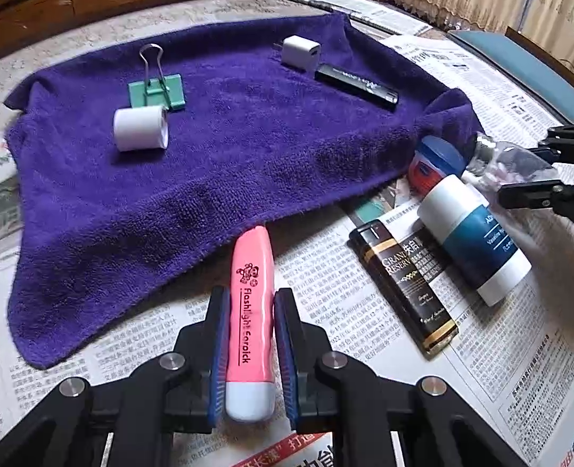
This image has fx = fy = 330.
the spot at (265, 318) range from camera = 11.5cm
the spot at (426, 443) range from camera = 5.8cm
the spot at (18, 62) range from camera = 28.4cm
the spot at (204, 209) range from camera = 14.0cm
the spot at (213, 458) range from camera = 10.8cm
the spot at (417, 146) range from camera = 20.1cm
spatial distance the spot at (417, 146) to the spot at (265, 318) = 15.5cm
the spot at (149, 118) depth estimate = 17.7cm
